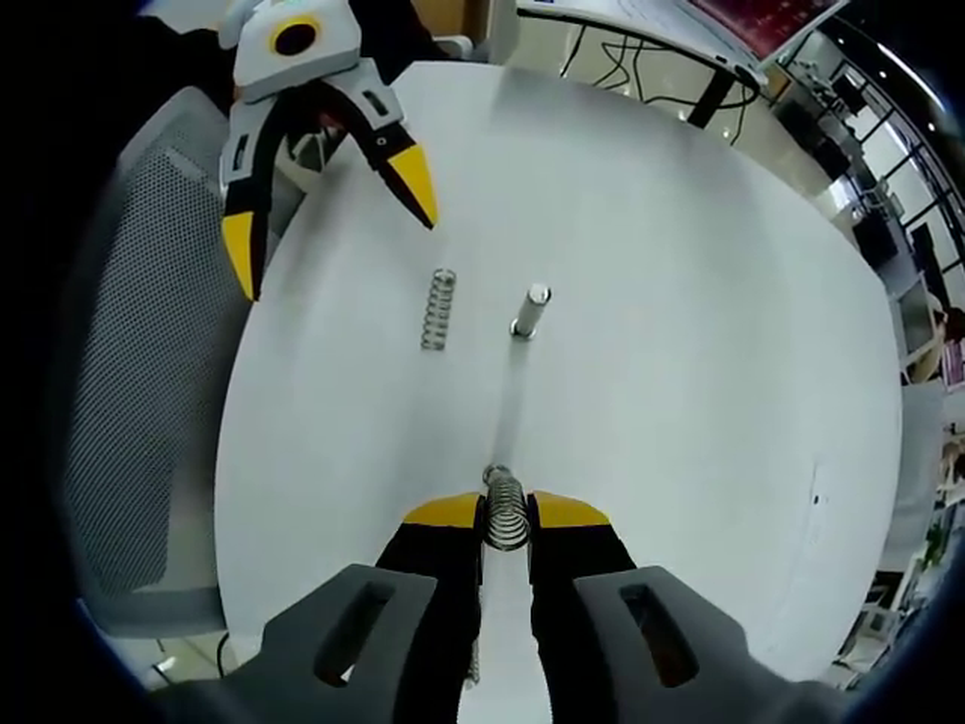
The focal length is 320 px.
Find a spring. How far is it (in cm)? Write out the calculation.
Position in the image: (444, 278)
Edge pixels: (431, 349), (445, 268)
Size in pixels = √((445 - 431)² + (349 - 268)²) = 82 px
Real size ≈ 5.5 cm
Depth = focal length · real size / size in pixels = 320 · 5.5 / 82 = 21.5 cm
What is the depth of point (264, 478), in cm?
16.8
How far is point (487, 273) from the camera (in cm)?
21.6
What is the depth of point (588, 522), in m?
0.08
